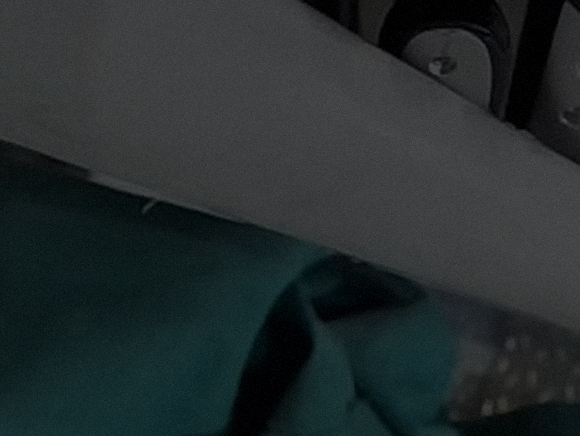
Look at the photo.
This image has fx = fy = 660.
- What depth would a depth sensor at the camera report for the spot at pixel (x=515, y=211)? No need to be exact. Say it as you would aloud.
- seven centimetres
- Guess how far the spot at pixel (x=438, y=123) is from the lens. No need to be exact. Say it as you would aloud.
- seven centimetres
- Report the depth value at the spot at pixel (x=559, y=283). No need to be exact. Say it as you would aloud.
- eight centimetres
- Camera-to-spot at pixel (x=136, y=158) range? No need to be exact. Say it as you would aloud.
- six centimetres
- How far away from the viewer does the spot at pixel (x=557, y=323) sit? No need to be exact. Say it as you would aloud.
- nine centimetres
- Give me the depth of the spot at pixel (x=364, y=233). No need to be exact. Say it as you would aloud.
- seven centimetres
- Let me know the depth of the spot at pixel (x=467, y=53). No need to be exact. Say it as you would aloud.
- eight centimetres
